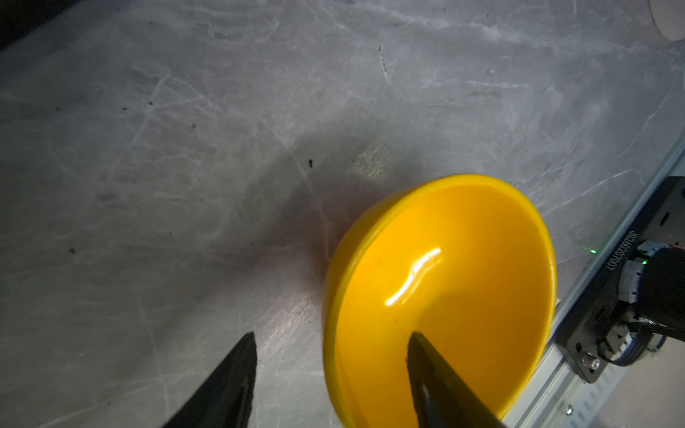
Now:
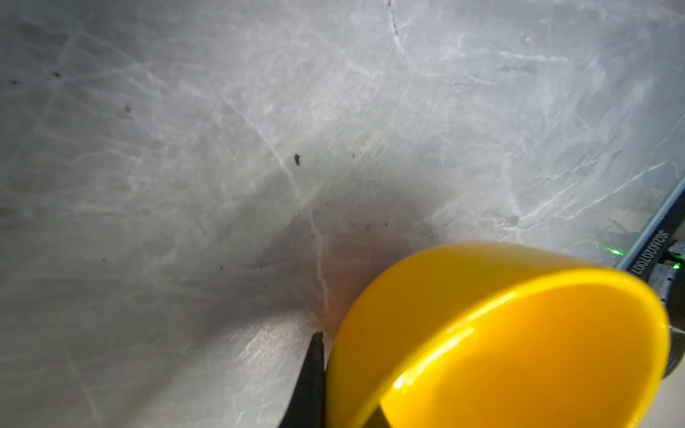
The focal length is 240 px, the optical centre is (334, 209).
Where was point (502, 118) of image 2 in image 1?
[474, 133]
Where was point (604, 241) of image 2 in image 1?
[576, 239]
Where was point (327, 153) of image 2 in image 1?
[333, 159]
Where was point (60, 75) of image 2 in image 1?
[153, 103]
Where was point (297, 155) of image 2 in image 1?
[310, 160]
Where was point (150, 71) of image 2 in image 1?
[210, 100]
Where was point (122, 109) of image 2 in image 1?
[190, 126]
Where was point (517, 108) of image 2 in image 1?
[487, 124]
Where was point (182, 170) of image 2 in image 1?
[228, 169]
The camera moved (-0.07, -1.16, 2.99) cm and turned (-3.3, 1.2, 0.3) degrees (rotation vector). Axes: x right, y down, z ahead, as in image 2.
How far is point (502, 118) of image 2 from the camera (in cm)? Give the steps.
In image 1: (474, 133)
Lens distortion: small
With the camera's turn undone = (474, 133) rotated by (3.3, -1.2, -0.3) degrees = (470, 118)
Parallax in x = 470 - 502 = -32 px
Pixels from centre = 470 - 334 = 136 px
Depth = (focal length · move right - pixels from centre · move ahead) / parallax = (240 · (-0.07) - 136 · 2.99) / (-32) = (-16.8 - 406.64) / (-32) = -423.44 / (-32) = 13.2 cm
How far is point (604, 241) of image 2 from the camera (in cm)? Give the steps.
In image 1: (576, 239)
Lens distortion: small
With the camera's turn undone = (576, 239) rotated by (3.3, -1.2, -0.3) degrees = (565, 223)
Parallax in x = 565 - 604 = -39 px
Pixels from centre = 565 - 334 = 231 px
Depth = (focal length · move right - pixels from centre · move ahead) / parallax = (240 · (-0.07) - 231 · 2.99) / (-39) = (-16.8 - 690.69) / (-39) = -707.49 / (-39) = 18.1 cm
